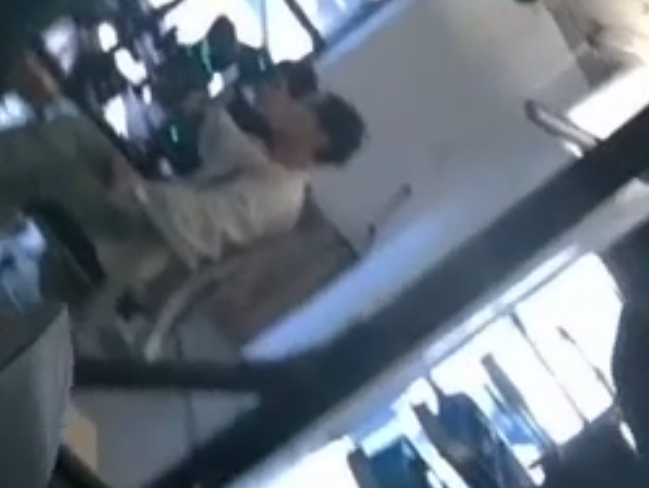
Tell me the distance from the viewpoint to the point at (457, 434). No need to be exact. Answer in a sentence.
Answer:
Relative to the camera, the point at (457, 434) sits at a depth of 461 cm.
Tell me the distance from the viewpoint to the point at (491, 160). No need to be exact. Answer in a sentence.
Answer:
Relative to the camera, the point at (491, 160) sits at a depth of 446 cm.
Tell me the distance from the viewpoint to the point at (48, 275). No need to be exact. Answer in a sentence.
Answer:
Relative to the camera, the point at (48, 275) sits at a depth of 233 cm.
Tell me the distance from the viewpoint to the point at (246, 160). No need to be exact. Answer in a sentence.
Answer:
Relative to the camera, the point at (246, 160) sits at a depth of 243 cm.
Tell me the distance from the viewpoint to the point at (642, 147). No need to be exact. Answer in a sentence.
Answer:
Relative to the camera, the point at (642, 147) sits at a depth of 67 cm.
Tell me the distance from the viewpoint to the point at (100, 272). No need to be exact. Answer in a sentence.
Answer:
Relative to the camera, the point at (100, 272) sits at a depth of 228 cm.
